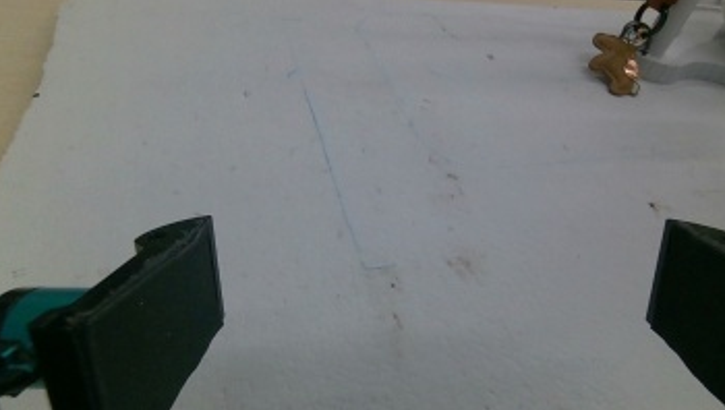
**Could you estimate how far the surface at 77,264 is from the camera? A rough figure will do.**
17 cm

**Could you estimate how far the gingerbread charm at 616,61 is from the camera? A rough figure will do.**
32 cm

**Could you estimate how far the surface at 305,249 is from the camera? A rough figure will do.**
19 cm

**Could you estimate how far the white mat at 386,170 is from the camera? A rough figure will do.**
23 cm

